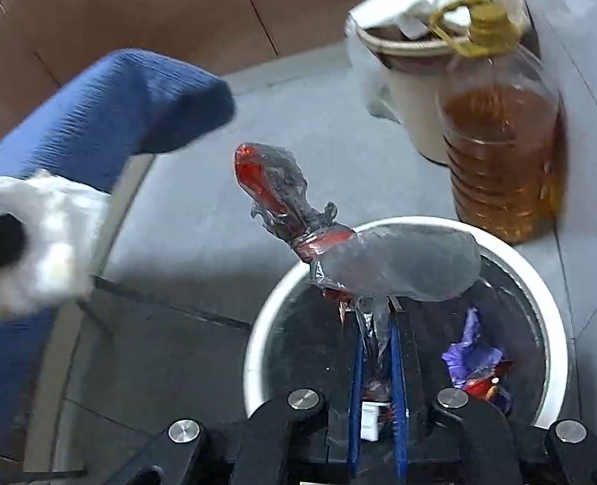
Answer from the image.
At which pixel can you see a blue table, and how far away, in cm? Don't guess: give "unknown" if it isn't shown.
unknown
how far away is the full beige bucket from the camera in this shot
In cm, please. Tell me briefly. Don't guess: give "unknown" if it isn't shown.
That's 50.1 centimeters.
Could you tell me how far apart the spot at column 486, row 5 and the spot at column 67, row 169 really are in cm? Tell me briefly.
Roughly 42.8 centimeters in a straight line.
between the spot at column 242, row 124 and the spot at column 124, row 146 which is further from camera
Tell me briefly.
the spot at column 242, row 124
Please tell me the depth of the purple wrapper as seen from the camera. In cm, please. Tell me briefly. Don't guess: give "unknown" if it isn't shown.
Close to 34.4 centimeters.
Point to a grey floor, then give the depth in cm. Don't guess: give "unknown" if it isn't shown.
column 305, row 127, 90.1 centimeters
